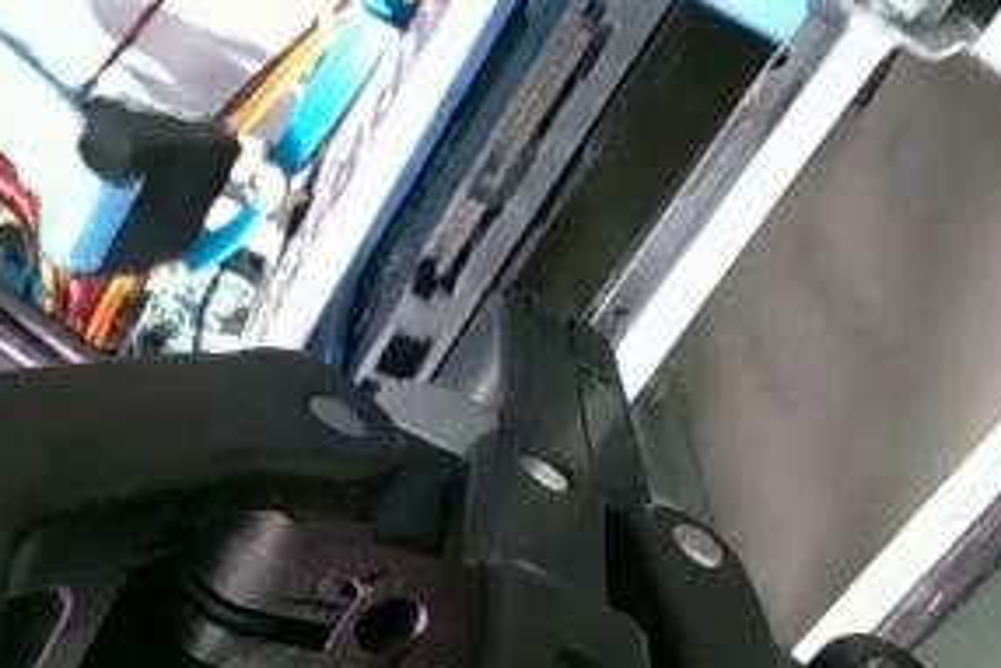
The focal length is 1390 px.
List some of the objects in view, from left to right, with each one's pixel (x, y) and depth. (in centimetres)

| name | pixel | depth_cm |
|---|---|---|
| blue flat cable | [222, 246] | 26.0 |
| blue flat cable | [358, 50] | 22.2 |

